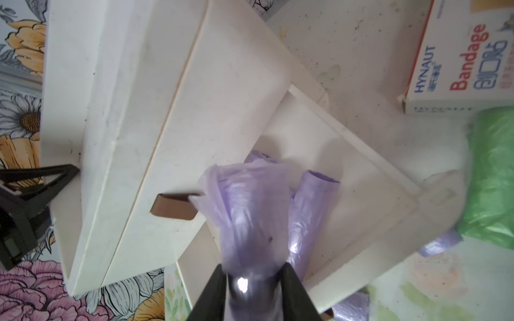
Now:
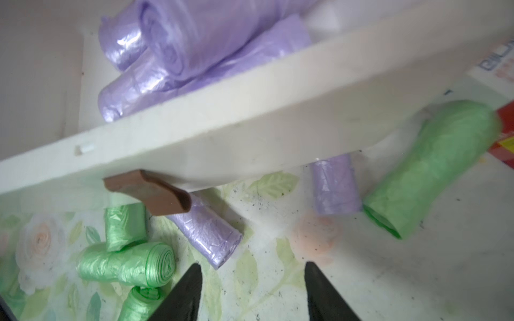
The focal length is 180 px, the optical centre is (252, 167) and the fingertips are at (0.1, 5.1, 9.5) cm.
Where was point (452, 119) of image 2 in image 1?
[490, 132]
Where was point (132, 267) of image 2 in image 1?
out of view
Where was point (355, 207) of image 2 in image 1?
[455, 238]
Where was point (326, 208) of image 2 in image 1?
[431, 248]
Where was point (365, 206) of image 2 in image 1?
[464, 233]
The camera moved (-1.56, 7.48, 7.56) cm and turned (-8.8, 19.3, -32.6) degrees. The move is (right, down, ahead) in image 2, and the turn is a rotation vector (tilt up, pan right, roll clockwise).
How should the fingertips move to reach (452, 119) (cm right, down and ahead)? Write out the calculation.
In image 1: (490, 132)
Lens distortion: small
With the camera's turn undone = (490, 132) rotated by (8.8, -19.3, 32.6) degrees = (366, 201)
Parallax in x = 366 - 452 = -86 px
Pixels from centre = 366 - 252 = 114 px
Depth = (focal length * move right - pixels from centre * move ahead) / parallax = (180 * (-1.56) - 114 * 7.56) / (-86) = (-280.8 - 861.84) / (-86) = -1142.64 / (-86) = 13.3 cm
Right of the camera: about 14.8 cm
Down from the camera: about -3.3 cm
From the fingertips = (right, down, depth) - fingertips = (14.8, -3.3, 13.3) - (0.1, 5.1, 9.5) = (14.7, -8.4, 3.8) cm
Between the fingers? no
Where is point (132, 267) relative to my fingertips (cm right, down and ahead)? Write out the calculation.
In image 1: out of view, so can't triangulate
Estimated depth: about 18.3 cm
Right of the camera: about -12.3 cm
Down from the camera: about 9.5 cm
From the fingertips = (right, down, depth) - fingertips = (-12.3, 9.5, 18.3) - (0.1, 5.1, 9.5) = (-12.4, 4.4, 8.8) cm
Between the fingers? no
